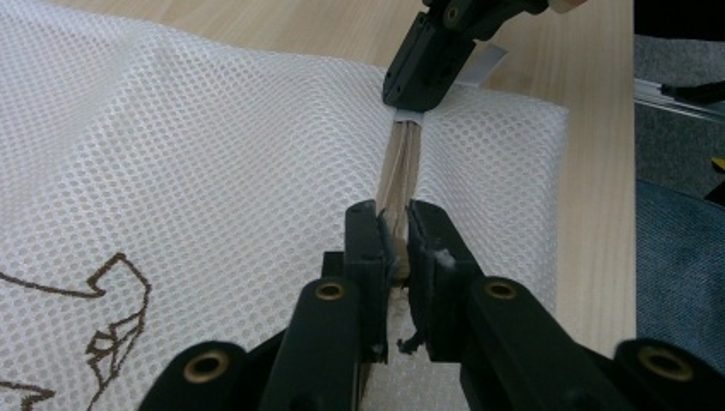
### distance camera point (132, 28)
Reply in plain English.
Point (132, 28) lies at roughly 20.9 cm from the camera.

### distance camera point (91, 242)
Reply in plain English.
Point (91, 242) lies at roughly 14.8 cm from the camera.

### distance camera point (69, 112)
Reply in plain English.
Point (69, 112) lies at roughly 18.2 cm from the camera.

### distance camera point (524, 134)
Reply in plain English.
Point (524, 134) lies at roughly 16.7 cm from the camera.

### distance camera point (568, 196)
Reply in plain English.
Point (568, 196) lies at roughly 16.5 cm from the camera.

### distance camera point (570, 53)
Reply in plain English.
Point (570, 53) lies at roughly 20.9 cm from the camera.

